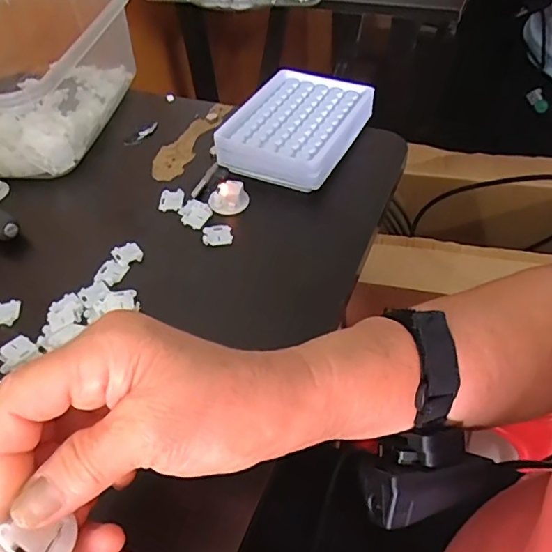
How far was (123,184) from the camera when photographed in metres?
0.457

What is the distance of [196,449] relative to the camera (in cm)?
18.8

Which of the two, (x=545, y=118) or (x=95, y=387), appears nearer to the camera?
(x=95, y=387)

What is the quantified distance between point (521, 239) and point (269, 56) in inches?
19.29

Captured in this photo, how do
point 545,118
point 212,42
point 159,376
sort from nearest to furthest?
point 159,376 < point 545,118 < point 212,42

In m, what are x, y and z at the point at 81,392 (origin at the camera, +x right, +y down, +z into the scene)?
(-0.073, 0.043, 0.187)

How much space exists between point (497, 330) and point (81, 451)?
221 mm

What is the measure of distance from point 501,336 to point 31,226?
38.3cm

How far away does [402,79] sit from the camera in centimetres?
85.1

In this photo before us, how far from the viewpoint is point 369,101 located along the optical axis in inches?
18.13

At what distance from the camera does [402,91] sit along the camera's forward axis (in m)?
0.894

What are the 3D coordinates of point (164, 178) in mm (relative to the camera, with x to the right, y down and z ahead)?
(-100, -87, 450)

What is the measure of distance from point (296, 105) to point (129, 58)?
9.28 inches

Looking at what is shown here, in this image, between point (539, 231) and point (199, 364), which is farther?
point (539, 231)

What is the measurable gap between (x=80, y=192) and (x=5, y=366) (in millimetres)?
194

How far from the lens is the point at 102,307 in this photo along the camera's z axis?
13.75 inches

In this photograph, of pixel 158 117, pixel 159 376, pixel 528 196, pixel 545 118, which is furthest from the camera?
pixel 545 118

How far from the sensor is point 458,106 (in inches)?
35.10

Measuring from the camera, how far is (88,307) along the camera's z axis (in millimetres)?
355

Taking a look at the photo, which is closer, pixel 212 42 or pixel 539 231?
pixel 539 231

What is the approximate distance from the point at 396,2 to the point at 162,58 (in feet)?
1.348

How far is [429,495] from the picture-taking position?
25.5 cm

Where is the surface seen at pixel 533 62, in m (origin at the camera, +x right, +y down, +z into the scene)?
(0.417, -0.346, 0.811)
